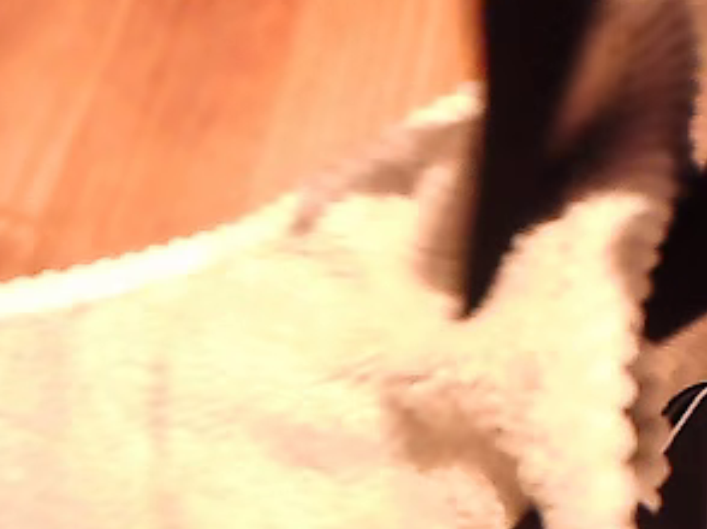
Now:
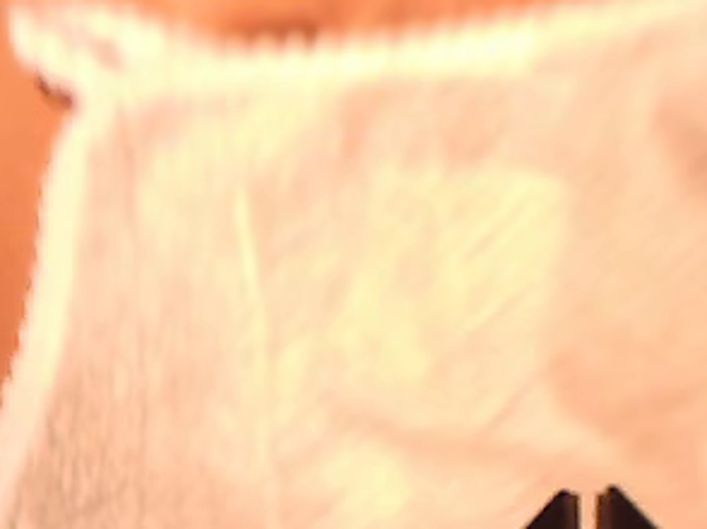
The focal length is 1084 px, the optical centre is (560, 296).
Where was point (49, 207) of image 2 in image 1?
out of view
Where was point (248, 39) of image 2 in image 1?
out of view
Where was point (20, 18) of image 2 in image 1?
out of view
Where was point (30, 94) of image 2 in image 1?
out of view
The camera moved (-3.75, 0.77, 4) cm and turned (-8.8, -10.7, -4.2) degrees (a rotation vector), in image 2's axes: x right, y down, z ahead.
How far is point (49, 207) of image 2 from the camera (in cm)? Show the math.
Same point in image 1: out of view, so can't triangulate
Estimated depth ≈ 23.6 cm
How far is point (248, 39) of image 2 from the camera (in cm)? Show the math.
Same point in image 1: out of view, so can't triangulate
Estimated depth ≈ 24.3 cm
